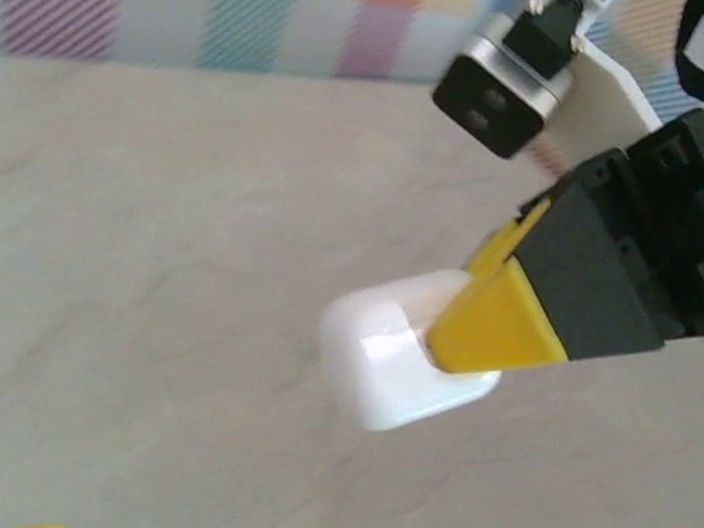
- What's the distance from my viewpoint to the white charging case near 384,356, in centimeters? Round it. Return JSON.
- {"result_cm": 20}
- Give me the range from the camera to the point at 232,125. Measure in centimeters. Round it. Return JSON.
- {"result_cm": 62}
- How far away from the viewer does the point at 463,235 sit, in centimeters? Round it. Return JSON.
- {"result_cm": 64}
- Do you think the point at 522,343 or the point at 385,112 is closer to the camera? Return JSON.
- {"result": "point at 522,343"}
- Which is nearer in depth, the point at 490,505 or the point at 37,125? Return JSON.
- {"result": "point at 490,505"}
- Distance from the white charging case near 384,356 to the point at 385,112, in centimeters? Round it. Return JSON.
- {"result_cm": 60}
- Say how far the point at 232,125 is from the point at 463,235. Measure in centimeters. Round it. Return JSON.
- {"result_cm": 24}
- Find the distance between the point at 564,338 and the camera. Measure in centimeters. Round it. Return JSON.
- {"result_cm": 19}
